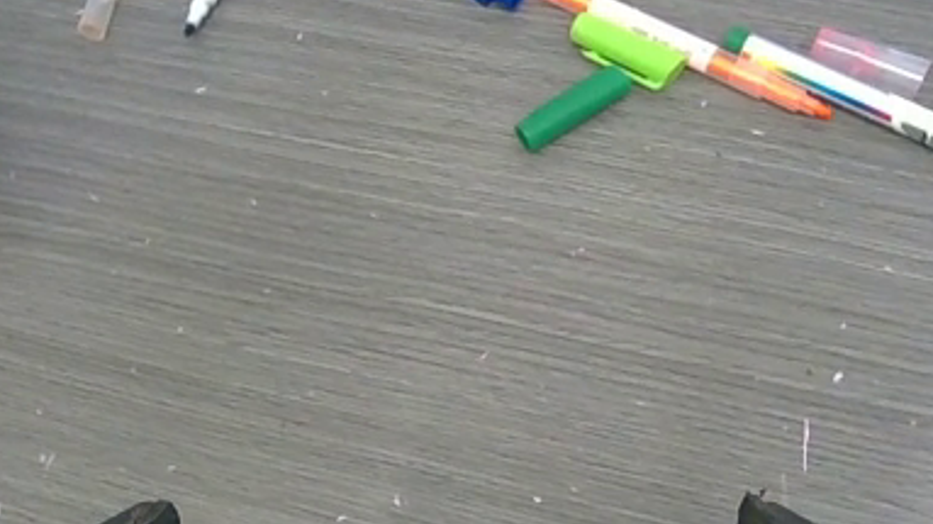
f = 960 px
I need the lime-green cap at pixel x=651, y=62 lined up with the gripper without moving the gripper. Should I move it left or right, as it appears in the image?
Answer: Left
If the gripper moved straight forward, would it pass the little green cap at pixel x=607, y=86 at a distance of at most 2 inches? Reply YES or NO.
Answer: NO
